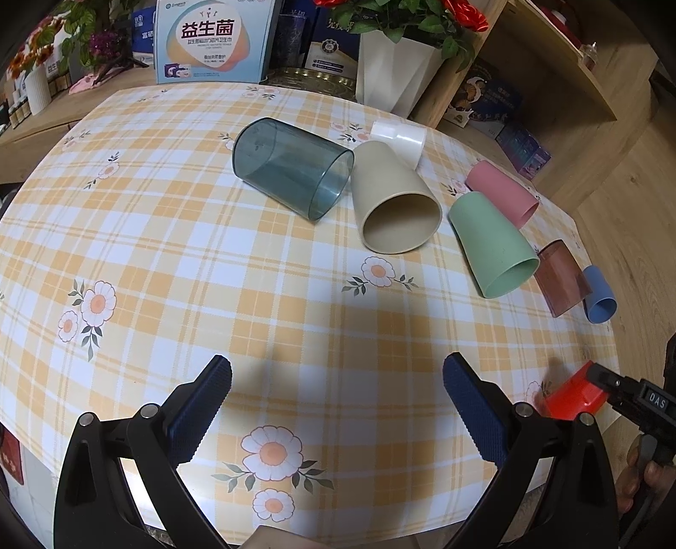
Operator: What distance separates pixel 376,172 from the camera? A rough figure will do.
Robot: 205mm
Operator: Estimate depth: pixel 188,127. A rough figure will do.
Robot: 265mm
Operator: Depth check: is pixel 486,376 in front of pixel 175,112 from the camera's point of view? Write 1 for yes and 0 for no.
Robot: 1
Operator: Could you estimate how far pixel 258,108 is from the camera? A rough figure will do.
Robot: 323mm
